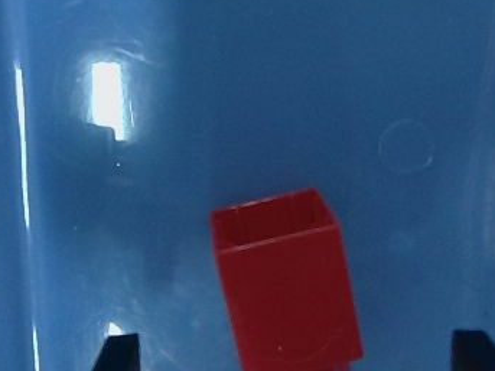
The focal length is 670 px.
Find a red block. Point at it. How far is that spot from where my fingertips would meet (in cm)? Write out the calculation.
Where the fingertips would meet: at (293, 361), depth ~ 16.0 cm
Red block: at (282, 259), depth ~ 16.3 cm
Forward = object depth - fingertip depth = 16.3 - 16.0 = 0.3 cm
Right of the fingertips ~ -0.3 cm
Down from the fingertips ~ -2.4 cm
Total distance = sqrt(forward**2 + right**2 + down**2) = sqrt(0.3**2 + (-0.3)**2 + (-2.4)**2) = 2.4 cm
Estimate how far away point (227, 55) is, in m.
0.178
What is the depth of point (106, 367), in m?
0.141
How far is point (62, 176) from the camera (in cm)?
18.0
